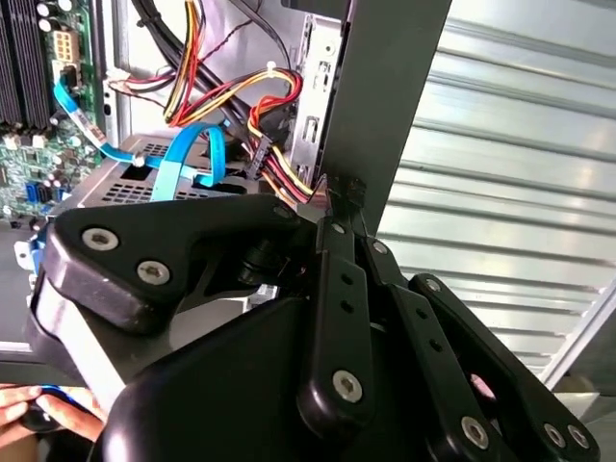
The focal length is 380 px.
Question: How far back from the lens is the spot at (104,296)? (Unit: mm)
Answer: About 67 millimetres

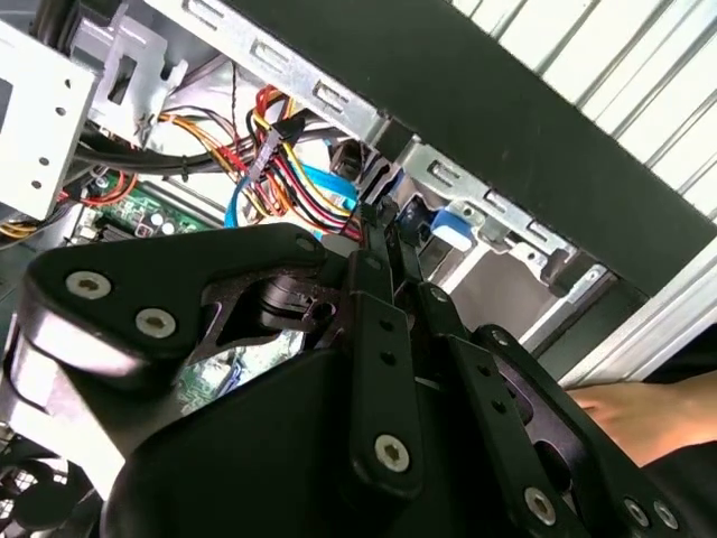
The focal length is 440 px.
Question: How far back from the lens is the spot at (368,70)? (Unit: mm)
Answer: About 136 millimetres

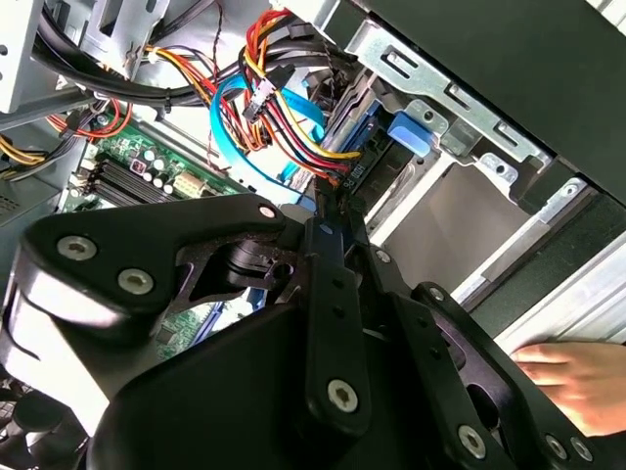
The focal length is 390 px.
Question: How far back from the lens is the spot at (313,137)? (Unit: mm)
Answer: About 220 millimetres

